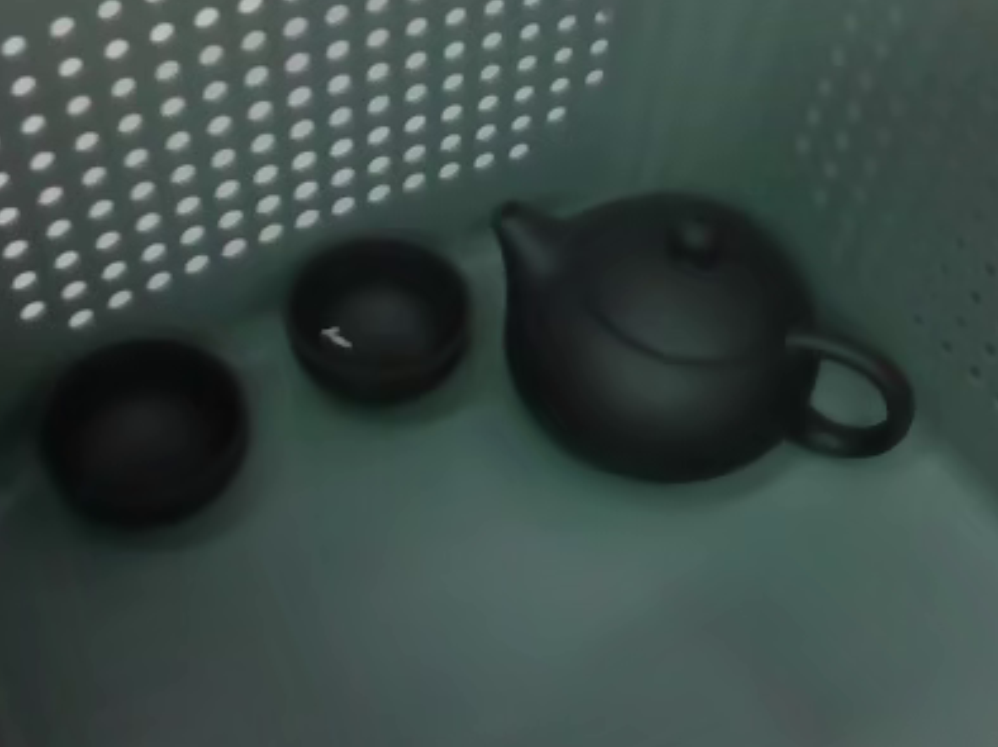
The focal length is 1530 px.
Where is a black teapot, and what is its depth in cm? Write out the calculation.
Position in the image: (682, 376)
Edge pixels: (692, 195), (716, 475)
Size in pixels = sqrt((716 - 692)^2 + (475 - 195)^2) = 281 px
Actual size: about 6.9 cm
Depth = focal length * actual size / size in pixels = 1530 * 6.9 / 281 = 37.6 cm
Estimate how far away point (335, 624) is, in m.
0.352
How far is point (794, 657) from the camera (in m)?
0.363
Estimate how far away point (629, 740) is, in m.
0.345
